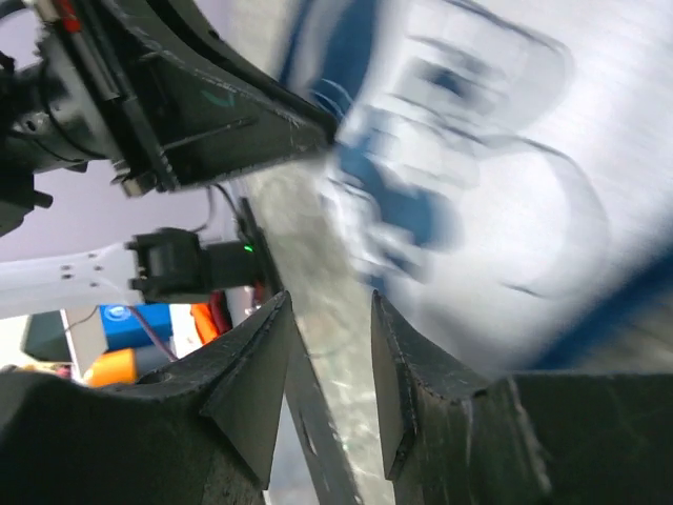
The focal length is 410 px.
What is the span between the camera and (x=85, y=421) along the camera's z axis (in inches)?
1.56

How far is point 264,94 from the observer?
194 mm

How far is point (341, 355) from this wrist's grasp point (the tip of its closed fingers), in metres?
0.192

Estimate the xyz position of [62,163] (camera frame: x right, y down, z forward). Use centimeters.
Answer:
(-16.9, -5.2, 24.4)

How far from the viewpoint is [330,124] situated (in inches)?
7.92

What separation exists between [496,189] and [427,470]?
0.103m

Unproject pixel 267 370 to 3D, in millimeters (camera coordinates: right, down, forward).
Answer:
(-20, 31, 107)

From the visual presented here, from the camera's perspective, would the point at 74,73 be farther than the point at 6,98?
No

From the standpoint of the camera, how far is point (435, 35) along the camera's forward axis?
0.466 feet

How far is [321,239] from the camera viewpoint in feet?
1.104

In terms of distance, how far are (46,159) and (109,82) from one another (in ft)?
0.285

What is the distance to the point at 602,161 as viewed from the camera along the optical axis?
0.374 ft

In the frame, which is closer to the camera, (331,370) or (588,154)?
(588,154)

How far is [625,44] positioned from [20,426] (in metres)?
0.138

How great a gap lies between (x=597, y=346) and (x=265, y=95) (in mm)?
169

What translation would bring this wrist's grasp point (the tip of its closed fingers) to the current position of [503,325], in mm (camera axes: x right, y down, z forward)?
(66, 10, 8)

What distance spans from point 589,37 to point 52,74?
0.238m

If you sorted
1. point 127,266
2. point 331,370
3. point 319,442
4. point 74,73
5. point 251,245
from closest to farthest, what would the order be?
1. point 74,73
2. point 331,370
3. point 319,442
4. point 127,266
5. point 251,245

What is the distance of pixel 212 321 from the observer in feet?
2.722

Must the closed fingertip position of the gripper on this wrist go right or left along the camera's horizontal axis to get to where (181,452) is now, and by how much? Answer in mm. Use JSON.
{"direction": "left", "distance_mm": 17}

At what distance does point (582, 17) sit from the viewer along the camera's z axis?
11.1 cm

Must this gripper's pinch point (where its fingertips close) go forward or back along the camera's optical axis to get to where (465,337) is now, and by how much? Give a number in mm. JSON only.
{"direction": "forward", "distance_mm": 25}

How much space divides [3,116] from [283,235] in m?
0.257

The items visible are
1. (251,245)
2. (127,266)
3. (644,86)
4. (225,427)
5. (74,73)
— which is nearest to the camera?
(225,427)

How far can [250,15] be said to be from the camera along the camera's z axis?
1.462ft

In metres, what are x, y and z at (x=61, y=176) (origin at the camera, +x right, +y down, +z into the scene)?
(-0.463, -0.121, 0.666)
